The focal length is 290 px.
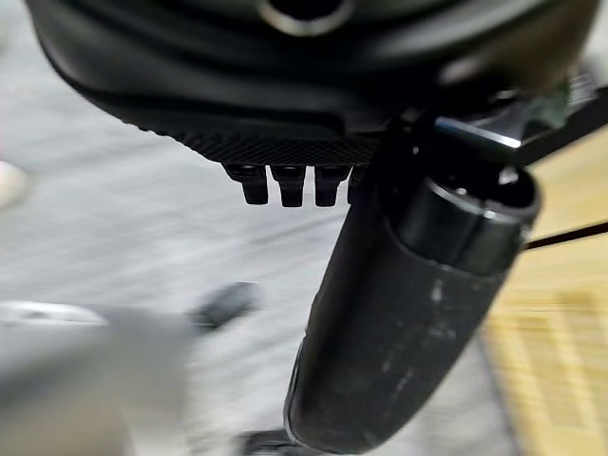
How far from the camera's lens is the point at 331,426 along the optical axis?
0.295 ft

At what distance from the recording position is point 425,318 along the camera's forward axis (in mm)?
63

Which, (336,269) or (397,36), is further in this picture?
(336,269)

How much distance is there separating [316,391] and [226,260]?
0.565 metres

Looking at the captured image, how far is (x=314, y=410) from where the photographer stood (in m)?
0.090

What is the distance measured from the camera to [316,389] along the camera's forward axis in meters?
0.086

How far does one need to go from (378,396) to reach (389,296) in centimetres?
3.4

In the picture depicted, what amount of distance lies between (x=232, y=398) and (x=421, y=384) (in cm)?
58.3

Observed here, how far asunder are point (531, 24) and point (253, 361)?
63.1cm

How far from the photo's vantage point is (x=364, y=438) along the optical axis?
0.090m

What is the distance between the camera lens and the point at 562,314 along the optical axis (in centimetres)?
40.9

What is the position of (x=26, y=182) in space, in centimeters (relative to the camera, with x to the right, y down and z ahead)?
(-58.5, -11.3, 57.2)

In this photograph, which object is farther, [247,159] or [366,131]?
[247,159]

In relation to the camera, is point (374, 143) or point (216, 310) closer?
point (374, 143)

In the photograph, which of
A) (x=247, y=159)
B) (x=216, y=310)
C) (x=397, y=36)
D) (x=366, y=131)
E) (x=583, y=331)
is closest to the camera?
(x=397, y=36)

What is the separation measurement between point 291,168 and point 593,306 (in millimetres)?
455

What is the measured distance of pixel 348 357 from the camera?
2.94 inches

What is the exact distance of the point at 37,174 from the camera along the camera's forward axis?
1.903 ft

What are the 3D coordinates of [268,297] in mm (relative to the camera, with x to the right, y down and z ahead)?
(-106, 126, 619)

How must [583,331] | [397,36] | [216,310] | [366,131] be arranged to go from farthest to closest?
[216,310]
[583,331]
[366,131]
[397,36]

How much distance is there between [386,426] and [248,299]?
0.552 m

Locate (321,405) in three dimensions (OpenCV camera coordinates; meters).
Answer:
(0.001, 0.050, 0.087)

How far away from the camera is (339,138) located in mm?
67
